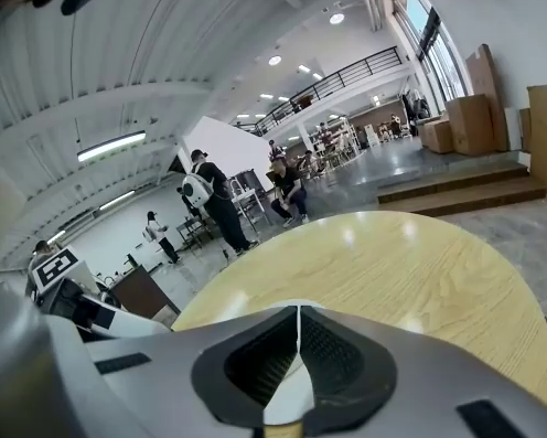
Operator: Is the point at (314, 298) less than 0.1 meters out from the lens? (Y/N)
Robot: N
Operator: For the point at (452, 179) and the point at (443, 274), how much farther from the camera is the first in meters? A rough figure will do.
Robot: Around 0.9 meters
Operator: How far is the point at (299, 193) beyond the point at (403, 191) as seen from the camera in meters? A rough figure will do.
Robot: Around 1.0 meters
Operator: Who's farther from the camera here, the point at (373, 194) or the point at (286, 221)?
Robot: The point at (286, 221)
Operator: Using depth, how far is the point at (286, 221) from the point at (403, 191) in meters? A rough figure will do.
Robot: Around 1.8 meters
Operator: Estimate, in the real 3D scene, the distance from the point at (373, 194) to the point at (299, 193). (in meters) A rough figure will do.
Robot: Around 1.0 meters
